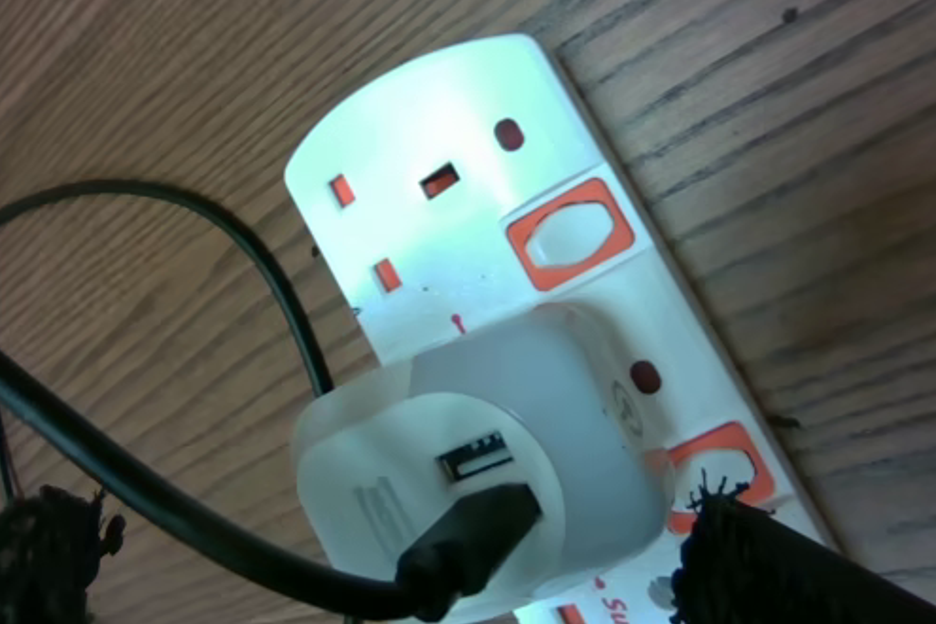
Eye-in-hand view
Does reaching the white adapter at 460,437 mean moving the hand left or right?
right
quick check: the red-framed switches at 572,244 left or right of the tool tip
right
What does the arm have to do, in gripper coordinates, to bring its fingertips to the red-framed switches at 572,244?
1.4 inches to the right, 1.2 inches up and 1.7 inches forward
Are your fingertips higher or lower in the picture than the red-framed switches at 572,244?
lower
